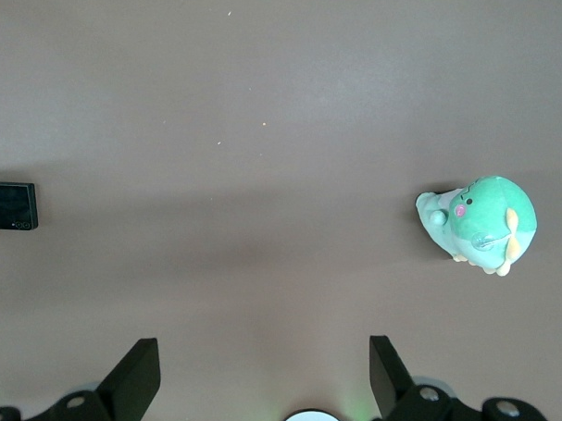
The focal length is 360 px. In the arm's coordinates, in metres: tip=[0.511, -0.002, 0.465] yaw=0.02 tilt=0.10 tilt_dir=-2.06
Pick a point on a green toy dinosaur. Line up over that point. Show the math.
Green toy dinosaur: at (481, 222)
Spot straight below the gripper: (292, 193)
Error right in the image ≈ 0.249 m
Error up in the image ≈ -0.015 m
Image right, in the arm's axes = (cos(yaw), sin(yaw)) = (cos(0.02), sin(0.02)) = (1.000, 0.020)
Image up, in the arm's axes = (-sin(yaw), cos(yaw)) = (-0.020, 1.000)
Move = error right × image right + error up × image up = 0.249 × (1.000, 0.020) + (-0.015) × (-0.020, 1.000) = (0.249, -0.010) m
Goal = tip + move = (0.511, -0.002) + (0.249, -0.010) = (0.760, -0.012) m
Length of the move = √(0.249² + (-0.010)²) = 0.249 m
Already lined up (within 0.02 m)? 0.249 ≥ 0.02, so no
